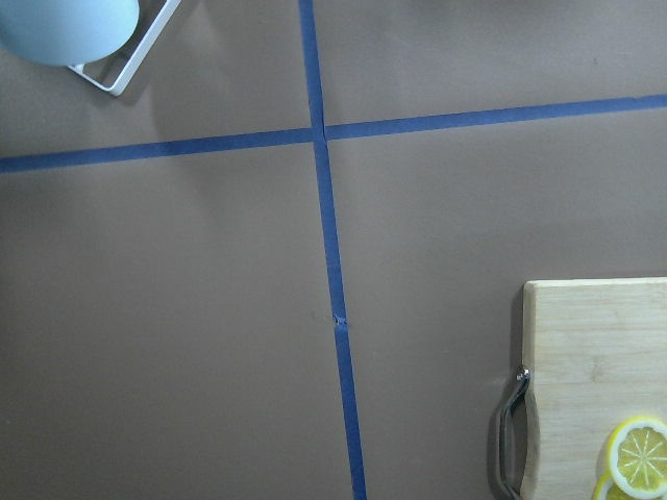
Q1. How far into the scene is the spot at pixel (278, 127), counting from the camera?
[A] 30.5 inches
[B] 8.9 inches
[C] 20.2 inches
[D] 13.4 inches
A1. [D]

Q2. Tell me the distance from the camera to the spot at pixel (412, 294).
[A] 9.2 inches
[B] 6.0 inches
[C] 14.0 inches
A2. [C]

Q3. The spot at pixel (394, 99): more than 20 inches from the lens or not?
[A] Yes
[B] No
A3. [B]

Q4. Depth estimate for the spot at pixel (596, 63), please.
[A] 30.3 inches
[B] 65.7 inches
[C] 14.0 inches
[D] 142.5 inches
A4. [C]

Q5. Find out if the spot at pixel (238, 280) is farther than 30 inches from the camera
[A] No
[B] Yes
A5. [A]

